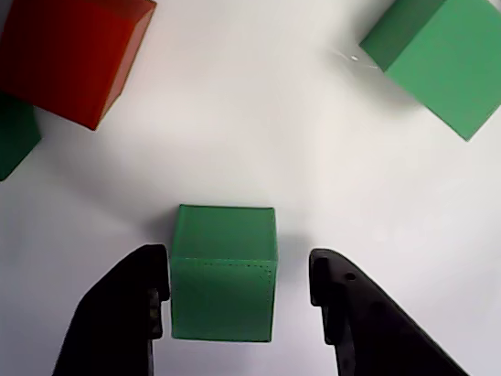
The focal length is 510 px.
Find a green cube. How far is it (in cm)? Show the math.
Location: (223, 273)
Edge pixels: (170, 272), (276, 275)
Apparent size = sqrt((276 - 170)**2 + (275 - 272)**2) = 106 px
Actual size ~ 2.1 cm
Distance = focal length * actual size / apparent size = 510 * 2.1 / 106 = 10.1 cm
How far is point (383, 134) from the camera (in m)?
0.100
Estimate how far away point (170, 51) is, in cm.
9.3
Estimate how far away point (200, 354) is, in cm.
12.7
